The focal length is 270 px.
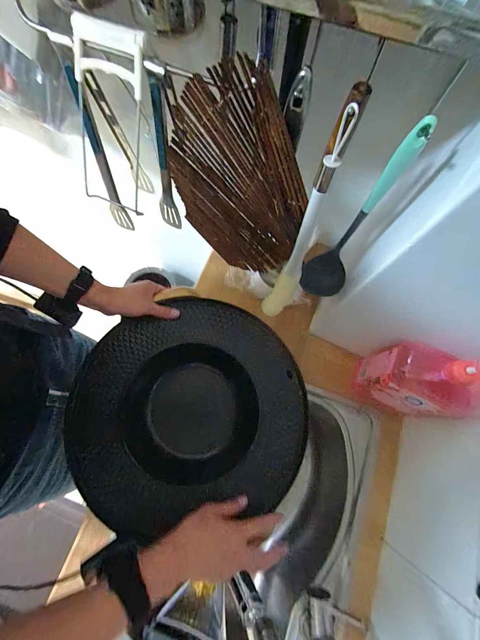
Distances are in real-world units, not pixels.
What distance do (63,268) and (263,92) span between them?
0.375 metres

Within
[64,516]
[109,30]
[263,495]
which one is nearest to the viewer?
[109,30]

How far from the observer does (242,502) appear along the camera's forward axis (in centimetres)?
44.6

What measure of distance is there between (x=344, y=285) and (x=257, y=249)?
16.7 cm

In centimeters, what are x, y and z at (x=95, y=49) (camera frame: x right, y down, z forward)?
(-15.7, -29.4, 29.7)

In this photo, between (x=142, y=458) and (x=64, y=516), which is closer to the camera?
(x=142, y=458)

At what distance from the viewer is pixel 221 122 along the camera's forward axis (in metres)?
0.312

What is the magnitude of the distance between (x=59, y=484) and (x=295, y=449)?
39.0cm

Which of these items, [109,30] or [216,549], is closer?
[109,30]

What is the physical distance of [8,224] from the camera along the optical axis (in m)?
0.376

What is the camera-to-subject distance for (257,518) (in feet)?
1.396

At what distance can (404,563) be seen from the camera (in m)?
0.474

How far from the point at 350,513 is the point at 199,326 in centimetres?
49.8

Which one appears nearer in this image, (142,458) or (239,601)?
(239,601)

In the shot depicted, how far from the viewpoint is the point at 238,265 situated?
553 mm

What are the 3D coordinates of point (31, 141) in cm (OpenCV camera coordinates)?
(-61.7, -52.9, 80.5)

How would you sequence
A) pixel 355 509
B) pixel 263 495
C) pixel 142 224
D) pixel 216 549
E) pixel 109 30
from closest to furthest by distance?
pixel 109 30, pixel 216 549, pixel 263 495, pixel 355 509, pixel 142 224

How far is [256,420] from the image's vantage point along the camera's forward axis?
51.5 centimetres

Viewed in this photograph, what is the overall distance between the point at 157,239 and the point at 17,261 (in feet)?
2.221

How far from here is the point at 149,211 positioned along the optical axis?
0.944 meters

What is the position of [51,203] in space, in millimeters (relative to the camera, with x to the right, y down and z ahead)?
(-655, -408, 947)

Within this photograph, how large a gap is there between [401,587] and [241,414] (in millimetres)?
381

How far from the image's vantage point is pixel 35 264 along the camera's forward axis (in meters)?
0.415
